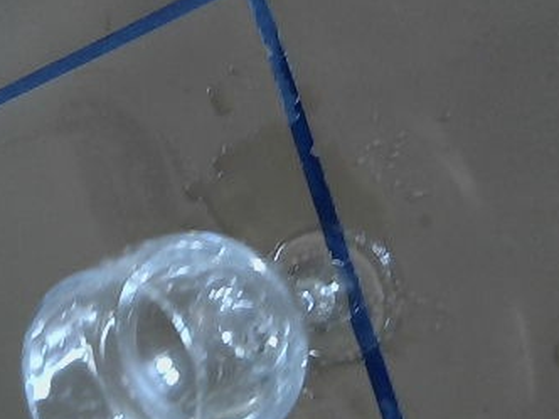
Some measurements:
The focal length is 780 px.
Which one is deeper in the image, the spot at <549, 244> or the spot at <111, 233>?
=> The spot at <111, 233>
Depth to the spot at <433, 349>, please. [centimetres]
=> 38.6 cm
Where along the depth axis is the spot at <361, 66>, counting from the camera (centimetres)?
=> 39.3 cm
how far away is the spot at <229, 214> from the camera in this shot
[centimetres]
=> 42.3 cm
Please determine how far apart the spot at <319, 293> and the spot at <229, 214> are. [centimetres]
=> 6.4 cm
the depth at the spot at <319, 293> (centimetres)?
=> 40.5 cm
